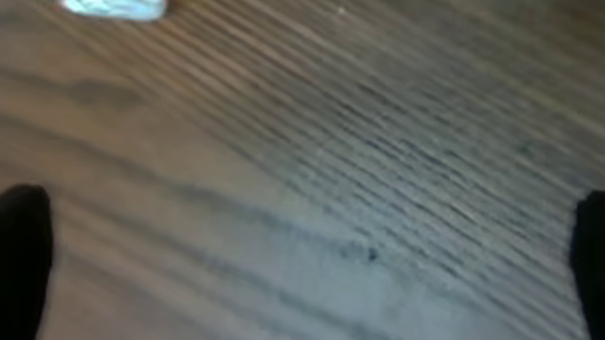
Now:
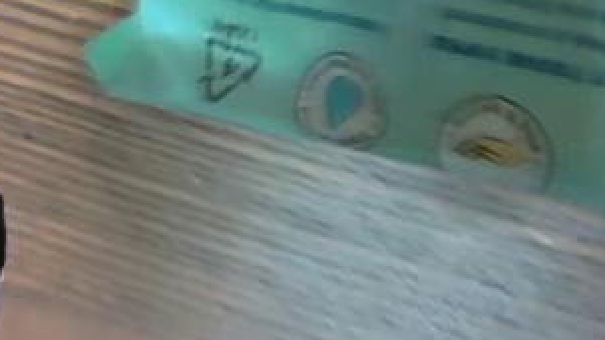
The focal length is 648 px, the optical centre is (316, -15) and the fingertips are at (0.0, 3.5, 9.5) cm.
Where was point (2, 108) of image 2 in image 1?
[509, 118]
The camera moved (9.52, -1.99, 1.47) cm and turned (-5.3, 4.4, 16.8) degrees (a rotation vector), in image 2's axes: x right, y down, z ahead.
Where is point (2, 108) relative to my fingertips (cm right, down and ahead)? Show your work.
In image 1: (509, 118)
Lens distortion: small
With the camera's turn undone = (509, 118) rotated by (5.3, -4.4, -16.8) degrees = (475, 3)
Parallax in x = 475 - 2 = 473 px
Pixels from centre = 475 - 316 = 159 px
Depth = (focal length · move right - pixels from centre · move ahead) / parallax = (648 · 9.52 - 159 · 1.47) / 473 = (6168.96 - 233.73) / 473 = 5935.23 / 473 = 12.5 cm
Right of the camera = (x - centre x) · depth / focal length = (2 - 316) · 12.5 / 648 = -6.1 cm
Down from the camera = (y - centre y) · depth / focal length = (108 - (-15)) · 12.5 / 648 = 2.4 cm
From the fingertips = (right, down, depth) - fingertips = (-6.1, 2.4, 12.5) - (0.0, 3.5, 9.5) = (-6.1, -1.1, 3.0) cm
If I closed now, would that point be between the fingertips? no
